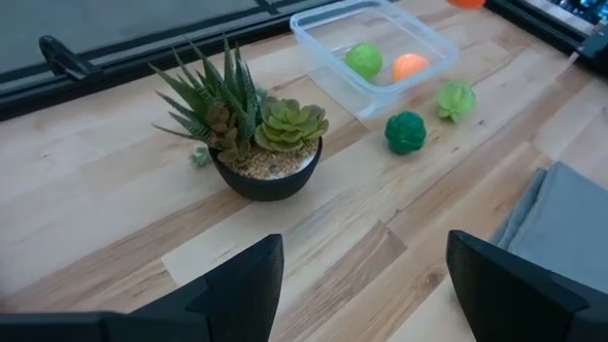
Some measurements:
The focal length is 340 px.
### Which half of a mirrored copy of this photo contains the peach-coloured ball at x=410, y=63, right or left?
Left.

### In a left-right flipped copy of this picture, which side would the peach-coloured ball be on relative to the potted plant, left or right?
Left.

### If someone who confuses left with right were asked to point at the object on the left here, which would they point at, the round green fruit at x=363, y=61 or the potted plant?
The round green fruit.

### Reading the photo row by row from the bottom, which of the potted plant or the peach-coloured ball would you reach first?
The potted plant.

